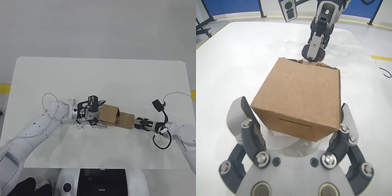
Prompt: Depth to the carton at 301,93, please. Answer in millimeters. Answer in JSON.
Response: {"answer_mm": 93}

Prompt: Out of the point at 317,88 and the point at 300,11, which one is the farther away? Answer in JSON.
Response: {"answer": "point at 300,11"}

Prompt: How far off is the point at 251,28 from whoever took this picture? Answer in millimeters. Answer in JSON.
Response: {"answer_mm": 373}

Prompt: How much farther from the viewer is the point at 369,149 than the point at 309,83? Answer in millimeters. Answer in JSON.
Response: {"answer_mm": 30}

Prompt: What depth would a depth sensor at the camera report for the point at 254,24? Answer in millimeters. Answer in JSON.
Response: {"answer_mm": 397}

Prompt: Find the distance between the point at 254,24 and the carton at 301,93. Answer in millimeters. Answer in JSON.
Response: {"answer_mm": 489}

